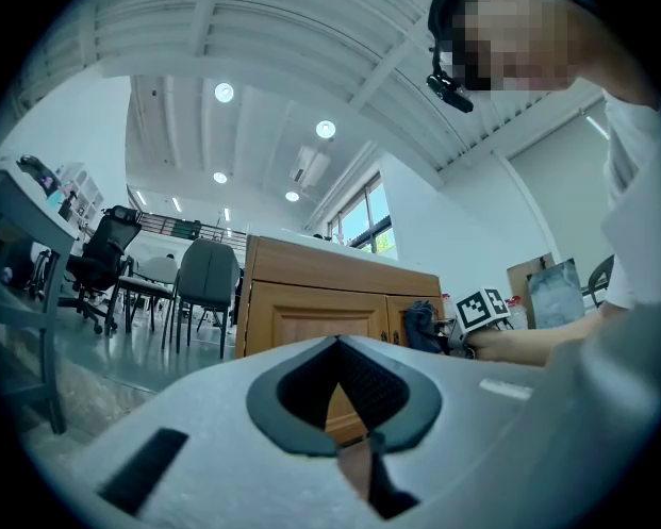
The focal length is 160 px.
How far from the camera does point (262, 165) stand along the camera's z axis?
567.4cm

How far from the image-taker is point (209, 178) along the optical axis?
5624 mm

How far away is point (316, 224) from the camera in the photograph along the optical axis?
24.520 feet

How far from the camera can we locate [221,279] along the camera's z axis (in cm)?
102.8

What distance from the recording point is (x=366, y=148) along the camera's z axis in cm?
393.0

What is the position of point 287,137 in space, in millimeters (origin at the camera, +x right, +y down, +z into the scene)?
(-1481, -4341, 4521)

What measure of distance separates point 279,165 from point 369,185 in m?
3.68

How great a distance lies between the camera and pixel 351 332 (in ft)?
0.95

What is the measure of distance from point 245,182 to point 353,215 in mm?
5288

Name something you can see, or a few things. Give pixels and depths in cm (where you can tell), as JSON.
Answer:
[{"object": "cabinet", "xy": [306, 303], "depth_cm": 25.8}, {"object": "cloth", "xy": [422, 324], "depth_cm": 33.1}, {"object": "desk", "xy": [25, 219]}]

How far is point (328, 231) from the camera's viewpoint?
6953mm

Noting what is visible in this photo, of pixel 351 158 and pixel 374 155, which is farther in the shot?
pixel 351 158

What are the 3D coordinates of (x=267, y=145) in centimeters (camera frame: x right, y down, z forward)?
(-234.3, -439.2, 485.7)

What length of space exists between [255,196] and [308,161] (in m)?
3.31

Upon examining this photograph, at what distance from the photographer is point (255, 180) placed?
636.5 cm

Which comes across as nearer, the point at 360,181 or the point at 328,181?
the point at 360,181

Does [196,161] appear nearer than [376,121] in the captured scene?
No

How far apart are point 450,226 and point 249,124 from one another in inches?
257.04
